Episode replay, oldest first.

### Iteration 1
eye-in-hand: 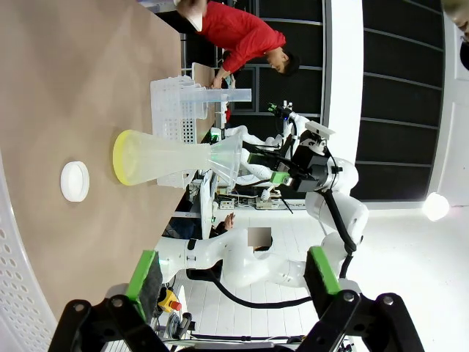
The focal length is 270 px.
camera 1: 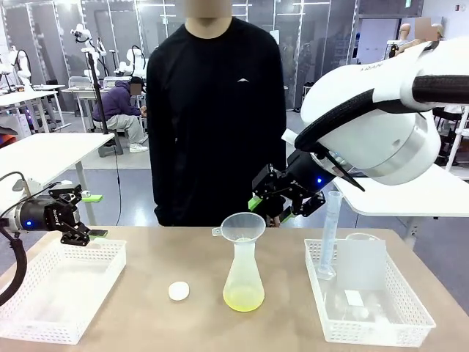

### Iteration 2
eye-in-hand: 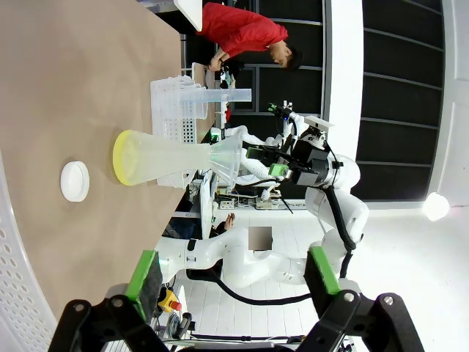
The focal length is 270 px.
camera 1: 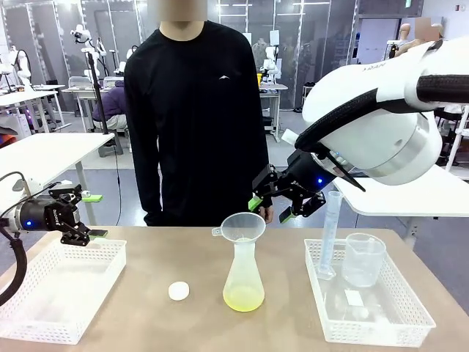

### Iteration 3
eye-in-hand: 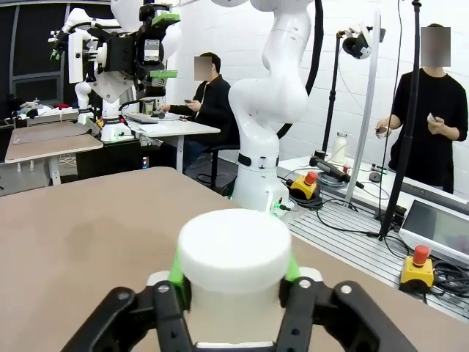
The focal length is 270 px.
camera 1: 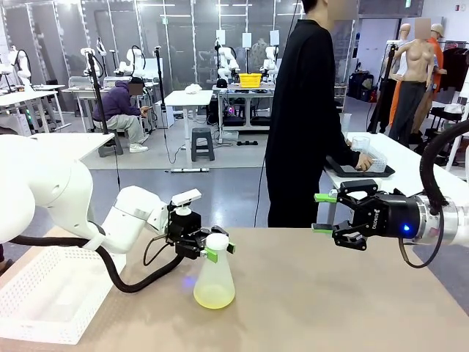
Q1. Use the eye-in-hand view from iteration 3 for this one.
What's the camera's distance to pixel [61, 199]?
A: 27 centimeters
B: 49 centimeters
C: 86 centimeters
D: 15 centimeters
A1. B

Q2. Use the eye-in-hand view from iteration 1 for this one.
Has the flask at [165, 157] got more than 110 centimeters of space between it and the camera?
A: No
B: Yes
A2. A

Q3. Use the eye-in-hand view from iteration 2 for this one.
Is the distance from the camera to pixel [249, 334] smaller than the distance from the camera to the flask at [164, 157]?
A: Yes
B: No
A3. B

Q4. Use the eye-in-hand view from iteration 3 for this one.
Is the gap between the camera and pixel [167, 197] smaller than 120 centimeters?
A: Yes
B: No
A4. A

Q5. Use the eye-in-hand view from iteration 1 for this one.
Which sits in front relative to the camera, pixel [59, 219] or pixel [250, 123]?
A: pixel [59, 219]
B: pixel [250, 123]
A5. A

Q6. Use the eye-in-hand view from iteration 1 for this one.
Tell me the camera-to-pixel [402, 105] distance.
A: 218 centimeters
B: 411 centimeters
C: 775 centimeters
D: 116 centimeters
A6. B

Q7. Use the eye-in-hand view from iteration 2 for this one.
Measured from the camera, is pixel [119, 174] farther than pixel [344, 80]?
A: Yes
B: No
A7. B

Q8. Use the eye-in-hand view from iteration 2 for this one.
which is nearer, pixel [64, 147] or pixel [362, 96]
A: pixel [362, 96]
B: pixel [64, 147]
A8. B

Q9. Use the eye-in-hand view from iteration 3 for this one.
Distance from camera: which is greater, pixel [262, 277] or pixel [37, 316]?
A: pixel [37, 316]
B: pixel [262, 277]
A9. A

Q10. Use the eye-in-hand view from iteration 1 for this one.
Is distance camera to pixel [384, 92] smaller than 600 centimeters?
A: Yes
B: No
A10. A

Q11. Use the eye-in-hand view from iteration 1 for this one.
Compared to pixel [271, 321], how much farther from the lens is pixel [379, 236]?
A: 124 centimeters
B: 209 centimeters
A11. A

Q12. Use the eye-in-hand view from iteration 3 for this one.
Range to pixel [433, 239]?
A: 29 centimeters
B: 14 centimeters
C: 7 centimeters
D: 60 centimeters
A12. D

